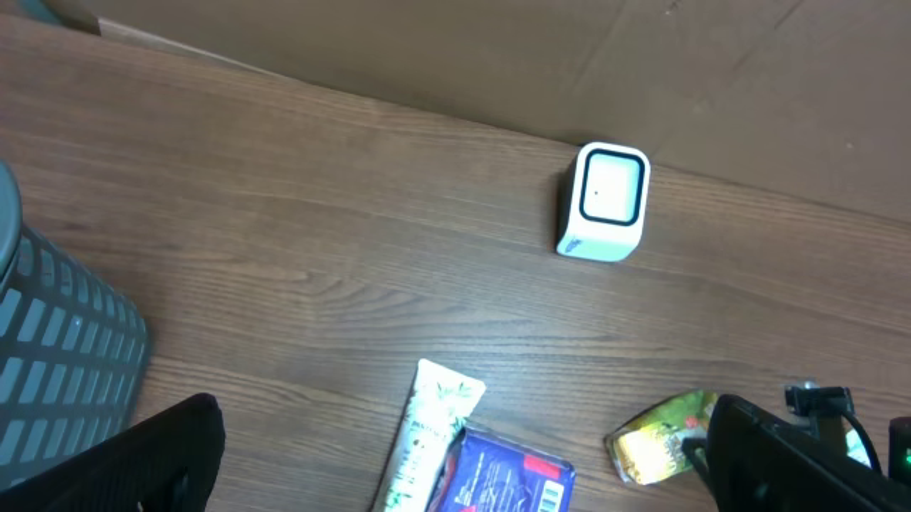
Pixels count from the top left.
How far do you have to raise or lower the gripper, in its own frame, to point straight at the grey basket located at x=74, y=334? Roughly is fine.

down: 126 millimetres

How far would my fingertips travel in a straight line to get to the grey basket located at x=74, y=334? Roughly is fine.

~367 millimetres

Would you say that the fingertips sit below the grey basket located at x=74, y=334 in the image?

yes

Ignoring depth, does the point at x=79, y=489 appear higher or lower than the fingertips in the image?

lower

